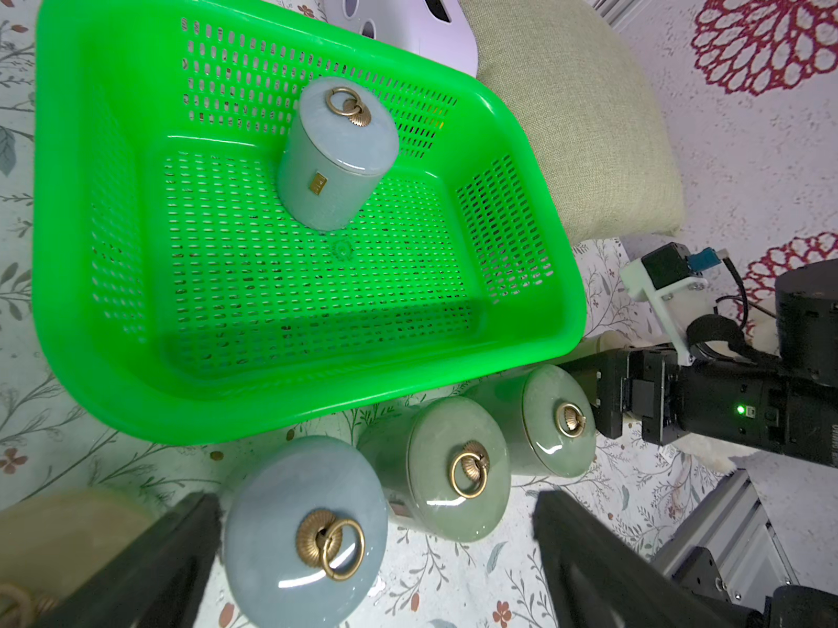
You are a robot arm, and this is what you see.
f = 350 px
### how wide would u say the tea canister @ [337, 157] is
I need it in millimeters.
78 millimeters

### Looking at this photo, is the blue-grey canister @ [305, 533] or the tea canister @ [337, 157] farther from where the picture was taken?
the tea canister

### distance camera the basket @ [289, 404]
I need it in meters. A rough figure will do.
0.17 meters

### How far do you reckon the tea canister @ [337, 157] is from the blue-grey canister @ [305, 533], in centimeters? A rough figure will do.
21 centimeters

